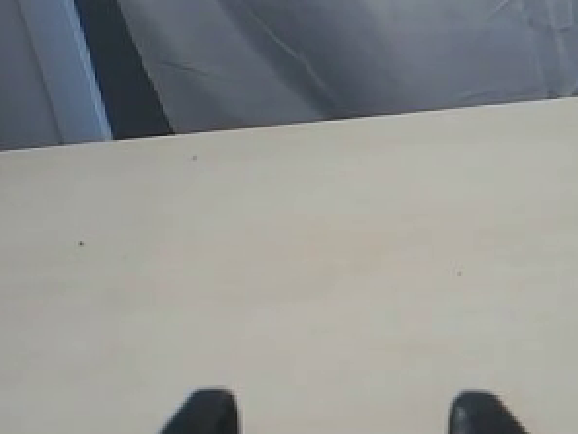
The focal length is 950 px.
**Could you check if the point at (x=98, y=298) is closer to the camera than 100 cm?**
yes

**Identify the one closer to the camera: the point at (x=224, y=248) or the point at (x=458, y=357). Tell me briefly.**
The point at (x=458, y=357) is closer to the camera.

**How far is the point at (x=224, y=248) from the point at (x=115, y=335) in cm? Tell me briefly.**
Just about 8.9 cm.

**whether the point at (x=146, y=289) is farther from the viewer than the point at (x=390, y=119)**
no

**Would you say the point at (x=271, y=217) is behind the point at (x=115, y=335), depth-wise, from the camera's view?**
yes

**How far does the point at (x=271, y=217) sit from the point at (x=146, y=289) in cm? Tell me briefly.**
It comes to 9.3 cm.

